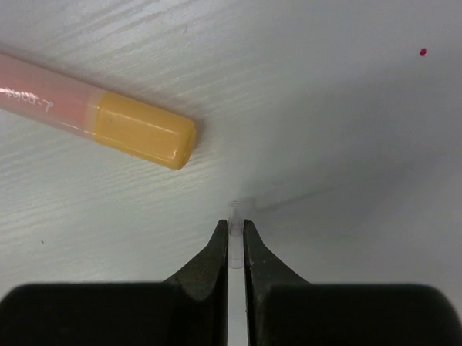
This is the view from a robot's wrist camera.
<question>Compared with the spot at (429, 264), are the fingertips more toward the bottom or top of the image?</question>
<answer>Top</answer>
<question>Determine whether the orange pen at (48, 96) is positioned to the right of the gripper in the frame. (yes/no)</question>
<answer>No</answer>
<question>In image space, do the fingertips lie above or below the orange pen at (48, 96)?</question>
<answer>Below</answer>
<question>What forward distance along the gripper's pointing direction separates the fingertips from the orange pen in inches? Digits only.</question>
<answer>1.1</answer>
